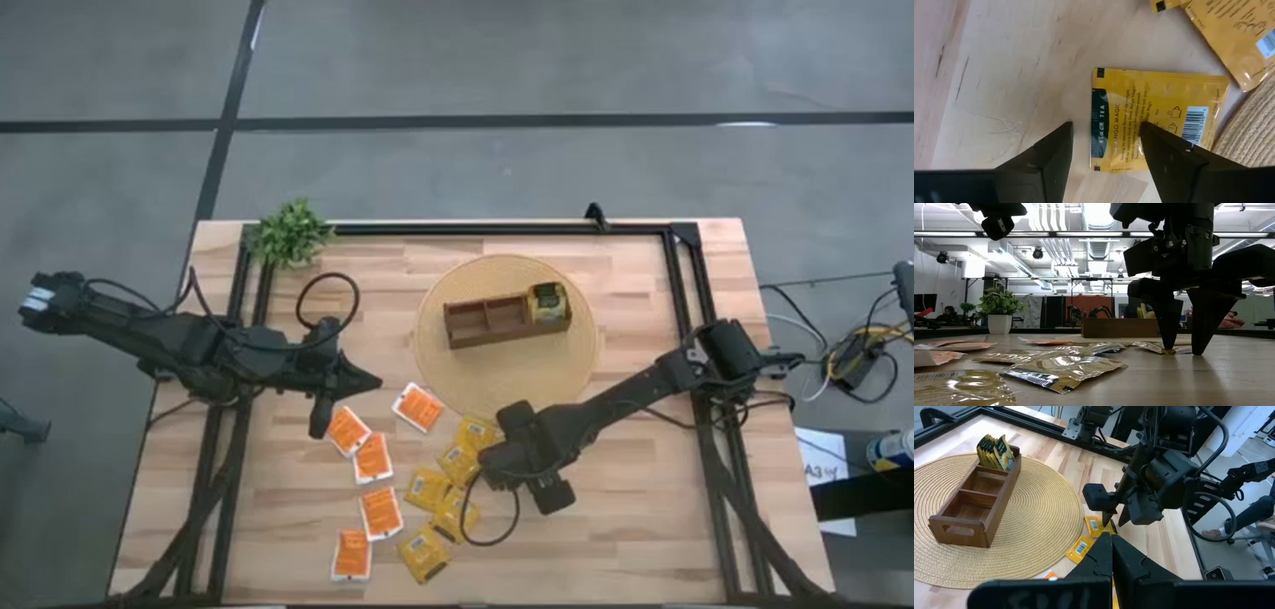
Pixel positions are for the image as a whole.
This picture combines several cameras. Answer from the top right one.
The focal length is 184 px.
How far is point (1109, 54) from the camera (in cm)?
9.7
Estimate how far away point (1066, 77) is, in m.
0.099
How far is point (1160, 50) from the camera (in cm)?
9.7
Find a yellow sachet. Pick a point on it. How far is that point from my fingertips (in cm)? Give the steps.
Where the fingertips would meet: pixel (1111, 132), depth ≈ 10.9 cm
Yellow sachet: pixel (1156, 121), depth ≈ 10.5 cm
Forward = object depth - fingertip depth = 10.5 - 10.9 = -0.4 cm
Right of the fingertips ≈ 2.6 cm
Down from the fingertips ≈ -0.6 cm
Straight-line distance = √(forward² + right² + down²) = √((-0.4)² + 2.6² + (-0.6)²) = 2.7 cm
